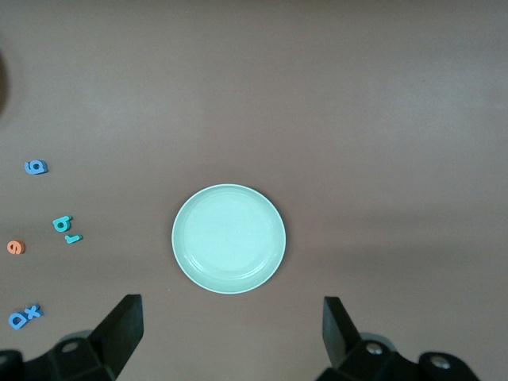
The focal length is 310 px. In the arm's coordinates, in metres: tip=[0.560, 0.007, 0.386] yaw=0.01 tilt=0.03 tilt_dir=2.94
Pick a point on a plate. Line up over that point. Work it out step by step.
Plate: pixel (228, 237)
Where the gripper would land: (253, 201)
Error right in the image ~ -0.047 m
Error up in the image ~ -0.065 m
Image right, in the arm's axes = (cos(yaw), sin(yaw)) = (cos(0.01), sin(0.01)) = (1.000, 0.010)
Image up, in the arm's axes = (-sin(yaw), cos(yaw)) = (-0.010, 1.000)
Move = error right * image right + error up * image up = -0.047 * (1.000, 0.010) + (-0.065) * (-0.010, 1.000) = (-0.046, -0.065) m
New position = tip + move = (0.560, 0.007) + (-0.046, -0.065) = (0.514, -0.058) m
Length of the move = sqrt((-0.046)**2 + (-0.065)**2) = 0.080 m
Already lined up (within 0.02 m)? 0.080 >= 0.02, so no
